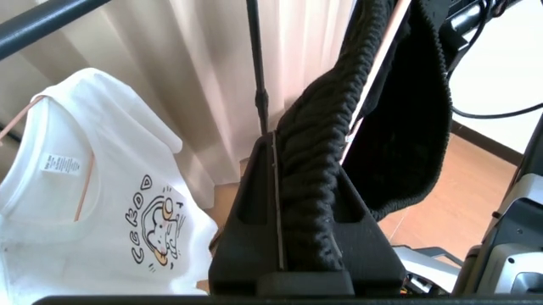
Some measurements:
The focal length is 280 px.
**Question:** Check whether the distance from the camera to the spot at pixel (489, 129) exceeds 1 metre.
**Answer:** Yes

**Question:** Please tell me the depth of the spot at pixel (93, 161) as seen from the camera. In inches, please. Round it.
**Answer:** It's 17 inches away.

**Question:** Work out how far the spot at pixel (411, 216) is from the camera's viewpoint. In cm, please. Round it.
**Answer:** Approximately 136 centimetres.

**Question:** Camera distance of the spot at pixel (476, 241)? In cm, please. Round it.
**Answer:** I'd estimate 128 centimetres.

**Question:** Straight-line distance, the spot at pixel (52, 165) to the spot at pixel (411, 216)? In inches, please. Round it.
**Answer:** They're about 56 inches apart.

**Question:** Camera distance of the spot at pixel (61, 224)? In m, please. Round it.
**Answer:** It's roughly 0.35 metres from the lens.

